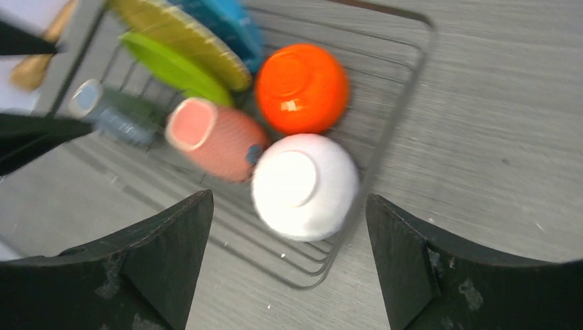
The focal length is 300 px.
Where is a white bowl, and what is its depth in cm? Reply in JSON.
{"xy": [304, 182], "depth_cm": 27.3}
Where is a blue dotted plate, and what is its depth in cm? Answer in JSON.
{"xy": [221, 14], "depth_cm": 27.5}
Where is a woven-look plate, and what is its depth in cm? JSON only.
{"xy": [152, 18], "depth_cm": 29.7}
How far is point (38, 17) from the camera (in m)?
0.615
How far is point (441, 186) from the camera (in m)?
0.318
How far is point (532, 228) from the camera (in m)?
0.284
